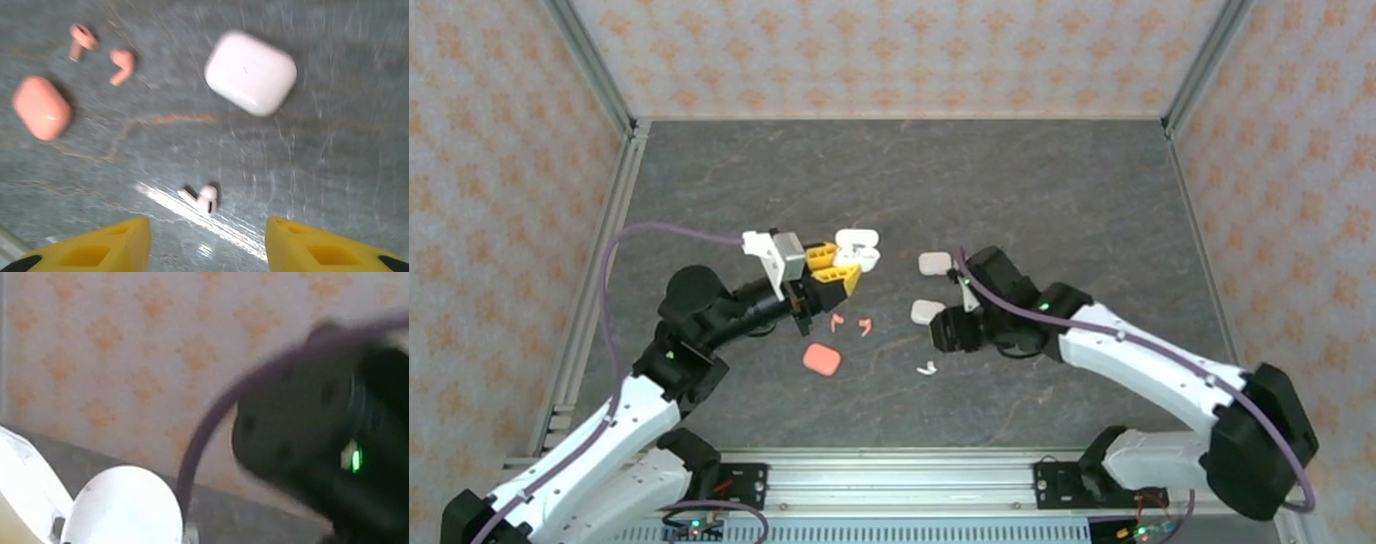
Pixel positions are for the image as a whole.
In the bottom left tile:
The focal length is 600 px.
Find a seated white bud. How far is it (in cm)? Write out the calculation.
Pixel: (123, 519)
Edges: (66, 523), (180, 516)
Apparent span = sqrt((180 - 66)**2 + (523 - 516)**2) = 114 px
True span ~ 1.4 cm
Depth = focal length * true span / apparent span = 600 * 1.4 / 114 = 7.4 cm
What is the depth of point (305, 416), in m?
0.22
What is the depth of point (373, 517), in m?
0.23
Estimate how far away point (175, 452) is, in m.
0.86
